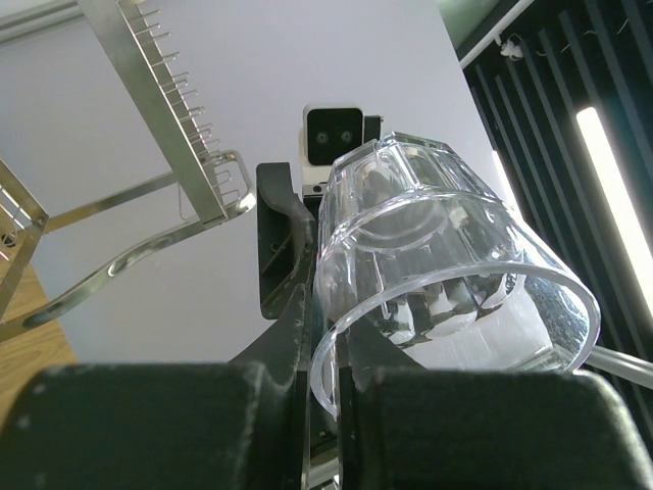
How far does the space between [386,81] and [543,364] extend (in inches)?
31.73

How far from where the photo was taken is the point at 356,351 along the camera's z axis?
0.278 ft

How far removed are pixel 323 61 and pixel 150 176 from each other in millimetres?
419

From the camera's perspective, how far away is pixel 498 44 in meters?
2.360

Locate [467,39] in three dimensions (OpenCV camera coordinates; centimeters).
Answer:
(87.6, -129.7, 247.8)

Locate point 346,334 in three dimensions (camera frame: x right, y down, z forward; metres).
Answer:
(0.004, 0.022, 0.096)

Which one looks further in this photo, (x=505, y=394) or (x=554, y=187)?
(x=554, y=187)

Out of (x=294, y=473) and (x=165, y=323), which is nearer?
(x=294, y=473)

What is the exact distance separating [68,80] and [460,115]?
2.604 ft

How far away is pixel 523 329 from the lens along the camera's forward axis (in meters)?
0.135

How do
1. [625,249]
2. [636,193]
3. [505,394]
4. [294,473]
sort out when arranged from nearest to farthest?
[505,394] → [294,473] → [636,193] → [625,249]

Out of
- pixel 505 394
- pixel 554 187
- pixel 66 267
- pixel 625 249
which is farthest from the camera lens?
pixel 554 187

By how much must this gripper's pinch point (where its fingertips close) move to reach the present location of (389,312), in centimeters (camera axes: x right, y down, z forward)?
(2.3, 0.5, -1.3)

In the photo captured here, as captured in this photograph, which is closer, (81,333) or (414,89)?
(81,333)

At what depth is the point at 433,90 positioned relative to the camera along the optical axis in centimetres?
84.8

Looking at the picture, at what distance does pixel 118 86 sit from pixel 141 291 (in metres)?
0.402

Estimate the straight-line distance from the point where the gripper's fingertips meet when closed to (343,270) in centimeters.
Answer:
3.6

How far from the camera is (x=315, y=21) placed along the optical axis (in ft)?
2.672

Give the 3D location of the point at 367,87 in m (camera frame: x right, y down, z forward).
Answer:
(0.082, -0.331, 0.829)

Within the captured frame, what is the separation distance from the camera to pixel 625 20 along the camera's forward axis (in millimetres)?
1701

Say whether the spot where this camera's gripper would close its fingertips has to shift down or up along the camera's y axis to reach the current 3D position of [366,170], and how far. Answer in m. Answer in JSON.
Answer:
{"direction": "up", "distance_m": 0.045}

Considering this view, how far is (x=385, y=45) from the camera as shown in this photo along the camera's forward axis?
834 mm

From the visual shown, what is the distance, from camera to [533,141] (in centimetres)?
247.4

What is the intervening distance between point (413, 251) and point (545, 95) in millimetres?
2509

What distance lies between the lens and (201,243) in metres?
0.781

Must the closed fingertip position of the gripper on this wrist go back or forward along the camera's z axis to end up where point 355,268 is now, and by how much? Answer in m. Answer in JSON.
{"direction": "back", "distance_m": 0.036}

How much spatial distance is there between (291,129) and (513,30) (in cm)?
209.0
